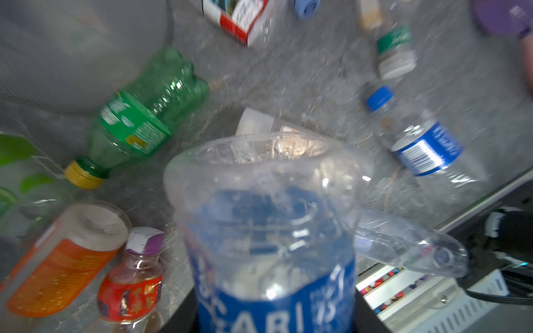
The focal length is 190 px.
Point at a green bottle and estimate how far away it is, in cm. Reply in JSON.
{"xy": [139, 118], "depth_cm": 17.7}
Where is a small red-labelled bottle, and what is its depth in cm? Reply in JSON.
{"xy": [130, 287], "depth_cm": 17.6}
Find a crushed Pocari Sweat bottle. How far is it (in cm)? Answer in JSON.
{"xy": [452, 177], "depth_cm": 21.4}
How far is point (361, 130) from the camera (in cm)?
26.4
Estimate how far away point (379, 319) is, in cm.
5.6
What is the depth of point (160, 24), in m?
0.241
